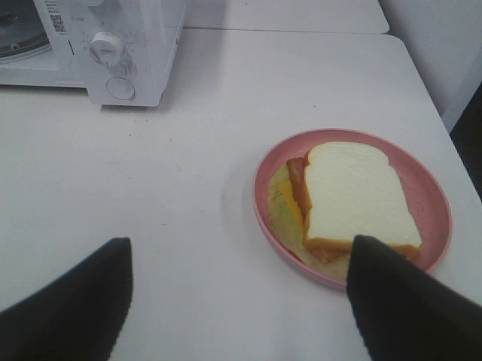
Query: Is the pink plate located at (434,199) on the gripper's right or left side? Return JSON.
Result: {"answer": "right"}
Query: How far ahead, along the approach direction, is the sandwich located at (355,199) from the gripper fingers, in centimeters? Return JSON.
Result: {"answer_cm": 24.0}
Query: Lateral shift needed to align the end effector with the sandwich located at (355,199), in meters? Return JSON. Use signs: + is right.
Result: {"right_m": 0.120}
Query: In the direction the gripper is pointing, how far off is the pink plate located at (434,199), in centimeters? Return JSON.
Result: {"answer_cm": 26.9}
